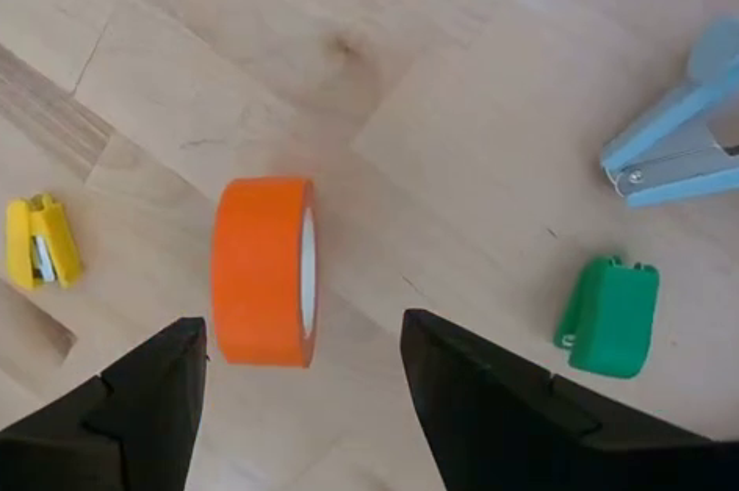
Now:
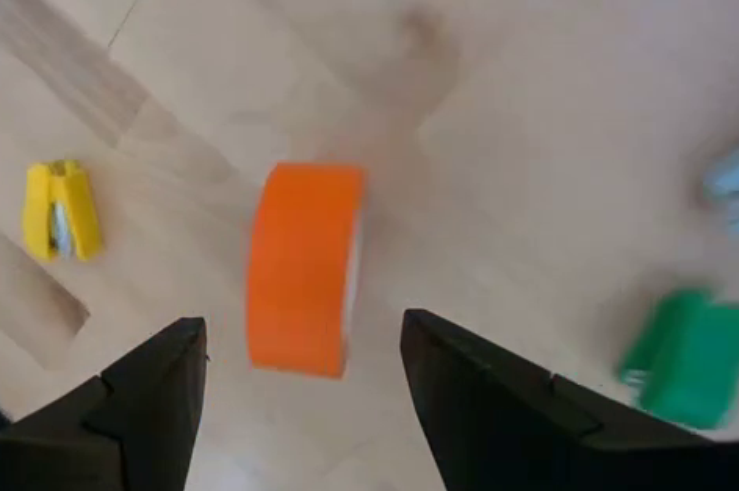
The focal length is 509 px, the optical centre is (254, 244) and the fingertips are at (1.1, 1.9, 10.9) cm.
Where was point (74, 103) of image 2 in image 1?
[45, 143]
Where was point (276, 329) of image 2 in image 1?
[245, 328]
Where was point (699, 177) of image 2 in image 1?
[596, 158]
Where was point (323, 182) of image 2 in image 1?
[270, 192]
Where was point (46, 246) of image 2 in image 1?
[30, 278]
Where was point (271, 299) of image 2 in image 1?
[237, 303]
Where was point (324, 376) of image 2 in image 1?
[295, 368]
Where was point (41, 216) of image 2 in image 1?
[23, 250]
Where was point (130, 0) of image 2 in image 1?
[90, 48]
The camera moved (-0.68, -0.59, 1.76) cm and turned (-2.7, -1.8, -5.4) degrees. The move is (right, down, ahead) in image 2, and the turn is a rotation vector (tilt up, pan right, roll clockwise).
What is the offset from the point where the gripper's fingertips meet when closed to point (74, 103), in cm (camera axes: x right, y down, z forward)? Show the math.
Match in image 1: (45, 143)
Lens distortion: small
Corrected for the turn = (45, 143) rotated by (2.7, 1.8, 5.4) degrees = (73, 101)
Parallax in y = 101 - 103 = -2 px, too small to triangulate
Depth ≈ 19.3 cm
Right of the camera = (x - centre x) · depth / focal length = (74 - 254) · 19.3 / 509 = -6.8 cm
Down from the camera = (y - centre y) · depth / focal length = (103 - 244) · 19.3 / 509 = -5.3 cm
Offset = (right, down, depth) - fingertips = (-6.8, -5.3, 19.3) - (1.1, 1.9, 10.9) = (-7.9, -7.2, 8.4) cm
Between the fingers? no
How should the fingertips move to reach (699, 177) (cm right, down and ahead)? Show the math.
Match in image 1: (596, 158)
Lens distortion: small
Corrected for the turn = (596, 158) rotated by (2.7, 1.8, 5.4) degrees = (630, 165)
Parallax in x = 630 - 699 = -69 px
Pixels from centre = 630 - 254 = 376 px
Depth = (focal length · move right - pixels from centre · move ahead) / parallax = (509 · (-0.68) - 376 · 1.76) / (-69) = (-346.12 - 661.76) / (-69) = -1007.88 / (-69) = 14.6 cm
Right of the camera ≈ 12.9 cm
Down from the camera ≈ -2.0 cm
Offset = (right, down, depth) - fingertips = (12.9, -2.0, 14.6) - (1.1, 1.9, 10.9) = (11.8, -3.9, 3.7) cm
Between the fingers? no
